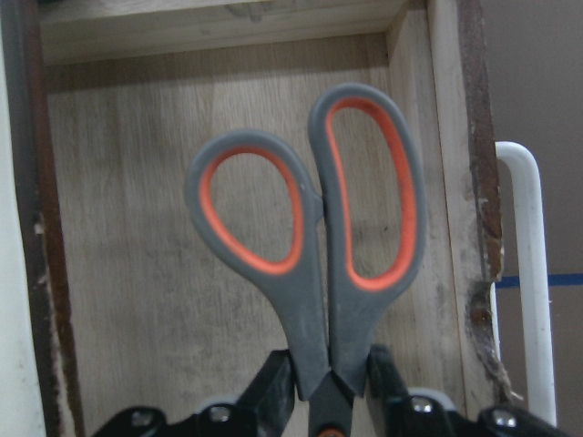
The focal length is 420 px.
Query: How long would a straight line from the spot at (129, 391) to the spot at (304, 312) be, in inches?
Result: approximately 6 in
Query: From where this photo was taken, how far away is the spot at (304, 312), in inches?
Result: approximately 6 in
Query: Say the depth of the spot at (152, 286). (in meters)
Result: approximately 0.23 m
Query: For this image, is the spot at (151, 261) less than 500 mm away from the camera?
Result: yep
